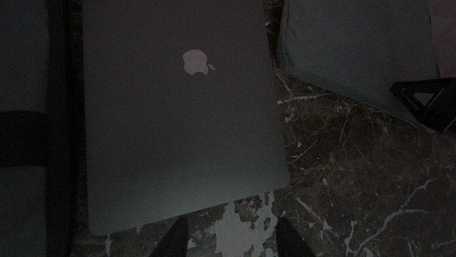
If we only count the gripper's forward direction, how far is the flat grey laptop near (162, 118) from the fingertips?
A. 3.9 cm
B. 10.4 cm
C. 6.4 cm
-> B
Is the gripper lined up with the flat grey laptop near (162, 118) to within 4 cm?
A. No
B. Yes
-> A
